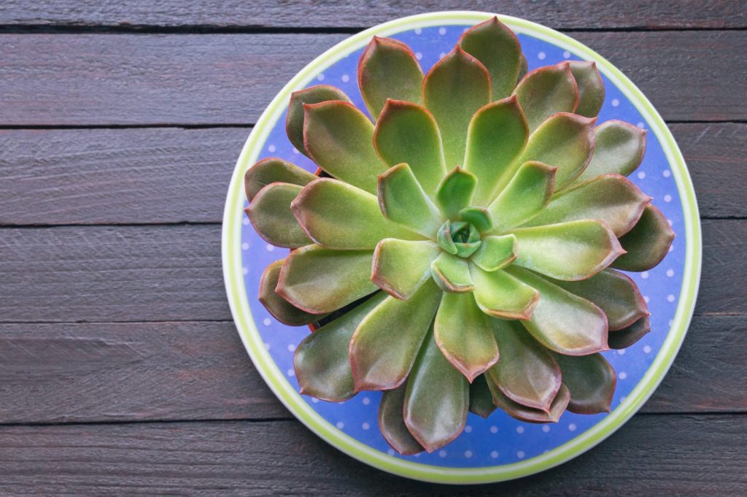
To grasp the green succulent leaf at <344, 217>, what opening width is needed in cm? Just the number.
2.3
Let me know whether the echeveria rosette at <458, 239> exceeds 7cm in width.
Yes
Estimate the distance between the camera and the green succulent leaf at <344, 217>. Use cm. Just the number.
37.9
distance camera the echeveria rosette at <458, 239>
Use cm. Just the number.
39.2
